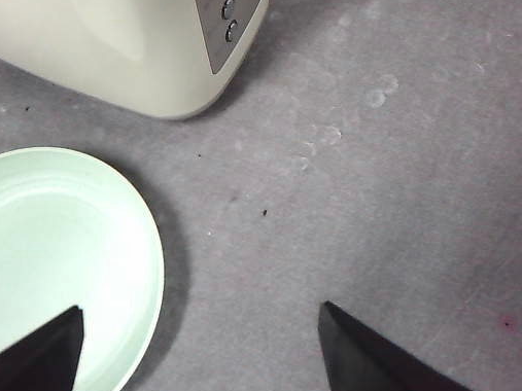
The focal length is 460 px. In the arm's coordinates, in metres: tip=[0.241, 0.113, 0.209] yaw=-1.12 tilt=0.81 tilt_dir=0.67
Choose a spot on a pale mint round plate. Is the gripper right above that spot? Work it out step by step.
Pale mint round plate: at (40, 232)
Going straight down, the gripper lands at: (262, 373)
Offset right in the picture ≈ -0.156 m
Offset up in the picture ≈ 0.096 m
Picture right, in the arm's axes = (cos(yaw), sin(yaw)) = (cos(-1.12), sin(-1.12)) = (0.436, -0.900)
Picture up, in the arm's axes = (-sin(yaw), cos(yaw)) = (0.900, 0.436)
Move = offset right × picture right + offset up × picture up = -0.156 × (0.436, -0.900) + 0.096 × (0.900, 0.436) = (0.018, 0.182) m
Goal = tip + move = (0.241, 0.113) + (0.018, 0.182) = (0.259, 0.295) m
Length of the move = √(0.018² + 0.182²) = 0.183 m
Lined up (within 0.02 m)? 0.183 ≥ 0.02, so no
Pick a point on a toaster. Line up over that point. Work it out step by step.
Toaster: at (149, 38)
Going straight down, the gripper lands at: (262, 373)
Offset right in the picture ≈ -0.046 m
Offset up in the picture ≈ 0.165 m
Picture right, in the arm's axes = (cos(yaw), sin(yaw)) = (cos(-1.12), sin(-1.12)) = (0.436, -0.900)
Picture up, in the arm's axes = (-sin(yaw), cos(yaw)) = (0.900, 0.436)
Move = offset right × picture right + offset up × picture up = -0.046 × (0.436, -0.900) + 0.165 × (0.900, 0.436) = (0.128, 0.113) m
Goal = tip + move = (0.241, 0.113) + (0.128, 0.113) = (0.369, 0.226) m
Length of the move = √(0.128² + 0.113²) = 0.171 m
Lined up already (within 0.02 m)? 0.171 ≥ 0.02, so no
